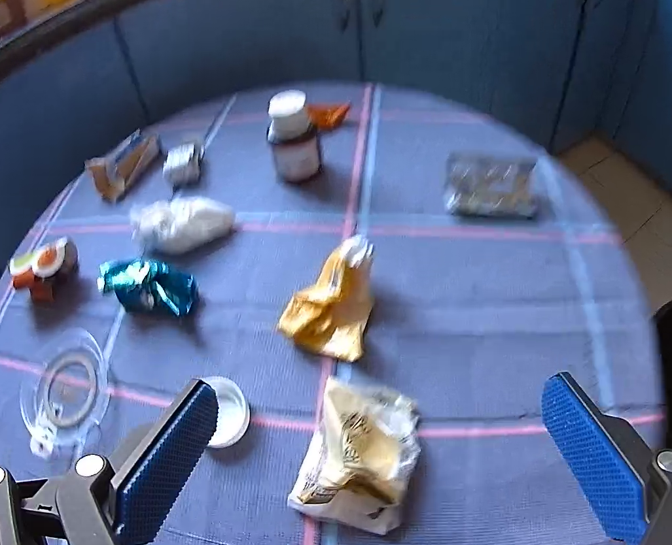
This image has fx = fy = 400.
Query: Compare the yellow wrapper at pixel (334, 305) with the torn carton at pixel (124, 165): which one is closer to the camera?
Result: the yellow wrapper
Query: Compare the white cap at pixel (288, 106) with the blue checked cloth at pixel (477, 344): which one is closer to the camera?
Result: the blue checked cloth
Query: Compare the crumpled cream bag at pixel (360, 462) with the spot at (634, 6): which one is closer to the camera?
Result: the crumpled cream bag at pixel (360, 462)
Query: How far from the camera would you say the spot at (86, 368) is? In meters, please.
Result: 0.250m
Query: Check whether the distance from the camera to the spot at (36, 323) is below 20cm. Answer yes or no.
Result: no
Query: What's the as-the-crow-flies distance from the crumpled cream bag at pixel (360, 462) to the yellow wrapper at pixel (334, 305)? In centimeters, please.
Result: 10.1cm
